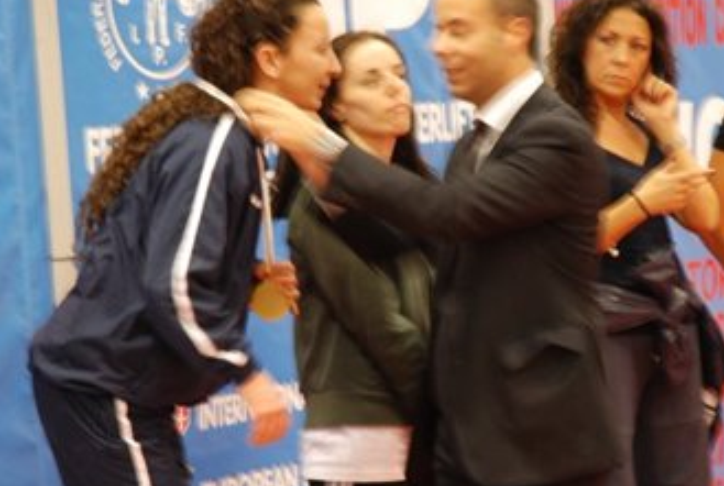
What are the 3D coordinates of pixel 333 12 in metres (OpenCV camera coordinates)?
(-0.07, -0.59, 8.16)

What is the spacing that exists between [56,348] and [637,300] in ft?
4.85

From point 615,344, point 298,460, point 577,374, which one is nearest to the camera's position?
point 577,374

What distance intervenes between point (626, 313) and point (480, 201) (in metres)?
1.65

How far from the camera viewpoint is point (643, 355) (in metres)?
7.04

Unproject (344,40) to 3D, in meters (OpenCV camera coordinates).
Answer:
(-0.04, -0.43, 6.69)

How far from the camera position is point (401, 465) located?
20.9ft

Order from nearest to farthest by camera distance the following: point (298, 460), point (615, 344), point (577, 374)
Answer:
1. point (577, 374)
2. point (615, 344)
3. point (298, 460)

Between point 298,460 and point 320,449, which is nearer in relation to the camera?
point 320,449

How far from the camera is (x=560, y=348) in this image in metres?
5.51

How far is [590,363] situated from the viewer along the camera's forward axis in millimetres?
5601

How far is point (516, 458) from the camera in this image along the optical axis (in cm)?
550

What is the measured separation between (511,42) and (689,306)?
174 cm

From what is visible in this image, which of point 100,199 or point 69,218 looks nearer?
point 100,199

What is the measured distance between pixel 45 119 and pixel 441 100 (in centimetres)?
177

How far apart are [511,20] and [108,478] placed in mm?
1228

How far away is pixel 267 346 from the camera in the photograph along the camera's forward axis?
318 inches

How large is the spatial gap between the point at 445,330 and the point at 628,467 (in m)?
1.31

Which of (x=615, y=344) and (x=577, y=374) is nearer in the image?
(x=577, y=374)

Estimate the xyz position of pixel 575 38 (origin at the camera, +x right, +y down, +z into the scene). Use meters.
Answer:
(0.48, -0.46, 7.17)

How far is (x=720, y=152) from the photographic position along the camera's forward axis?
25.3ft

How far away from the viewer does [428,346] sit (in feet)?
20.7

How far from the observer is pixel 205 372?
603cm
